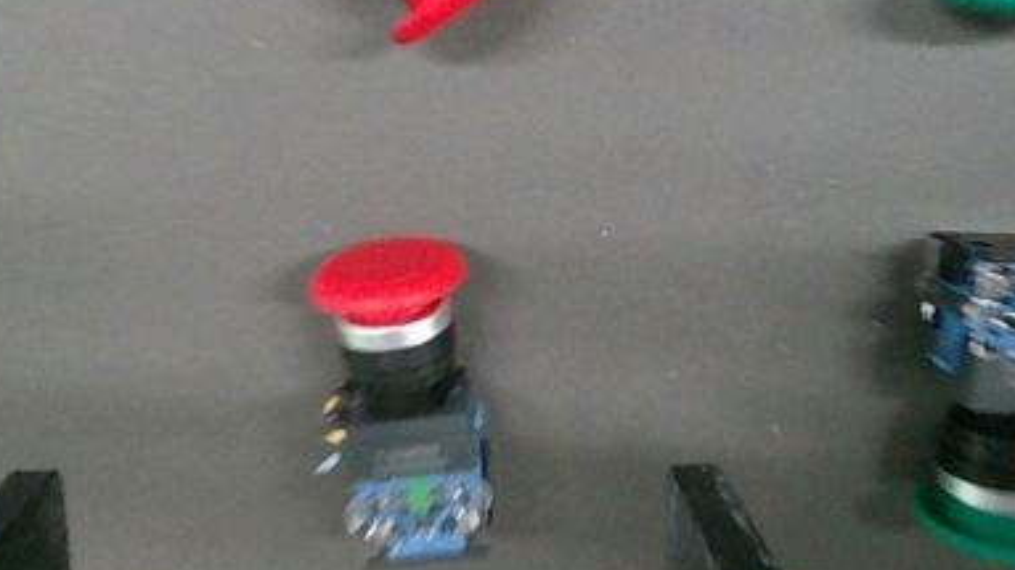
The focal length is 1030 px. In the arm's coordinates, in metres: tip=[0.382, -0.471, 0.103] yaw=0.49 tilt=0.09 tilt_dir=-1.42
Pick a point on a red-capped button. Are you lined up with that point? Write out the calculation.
Red-capped button: pixel (393, 279)
Going straight down, the gripper lands at: (402, 344)
Offset right in the picture ≈ -0.002 m
Offset up in the picture ≈ 0.015 m
Picture right, in the arm's axes = (cos(yaw), sin(yaw)) = (cos(0.49), sin(0.49)) = (0.882, 0.471)
Picture up, in the arm's axes = (-sin(yaw), cos(yaw)) = (-0.471, 0.882)
Move = offset right × picture right + offset up × picture up = -0.002 × (0.882, 0.471) + 0.015 × (-0.471, 0.882) = (-0.009, 0.012) m
New position = tip + move = (0.382, -0.471) + (-0.009, 0.012) = (0.373, -0.459) m
Length of the move = √((-0.009)² + 0.012²) = 0.015 m
Lined up (within 0.02 m)? 0.015 < 0.02, so yes
